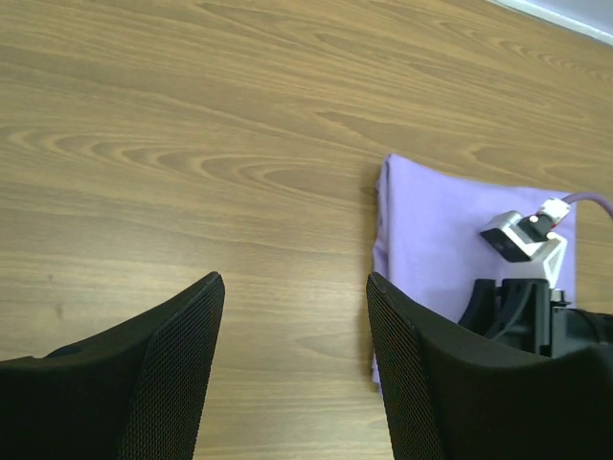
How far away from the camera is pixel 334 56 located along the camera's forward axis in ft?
1.312

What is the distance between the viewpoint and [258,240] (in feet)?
1.075

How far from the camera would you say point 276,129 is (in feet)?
1.172

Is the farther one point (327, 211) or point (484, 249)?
point (484, 249)

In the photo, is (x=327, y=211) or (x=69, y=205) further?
(x=327, y=211)

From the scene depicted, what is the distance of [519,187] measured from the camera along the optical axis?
427 millimetres

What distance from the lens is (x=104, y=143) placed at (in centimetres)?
30.6

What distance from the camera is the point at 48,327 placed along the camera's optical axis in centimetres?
26.5

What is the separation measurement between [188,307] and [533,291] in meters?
0.271

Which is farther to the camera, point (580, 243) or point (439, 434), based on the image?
point (580, 243)

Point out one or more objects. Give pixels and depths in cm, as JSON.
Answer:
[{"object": "shirt", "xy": [431, 240], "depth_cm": 37.5}]

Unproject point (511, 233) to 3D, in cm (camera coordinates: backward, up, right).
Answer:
(-31.4, 0.1, 17.1)

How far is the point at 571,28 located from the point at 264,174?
0.533 metres

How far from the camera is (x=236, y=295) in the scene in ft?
1.021

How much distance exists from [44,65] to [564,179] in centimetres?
56.8

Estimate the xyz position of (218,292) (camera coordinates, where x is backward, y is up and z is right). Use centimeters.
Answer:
(-14.2, -2.2, -3.4)

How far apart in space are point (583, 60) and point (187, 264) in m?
0.615

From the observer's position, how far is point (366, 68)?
40.9 cm
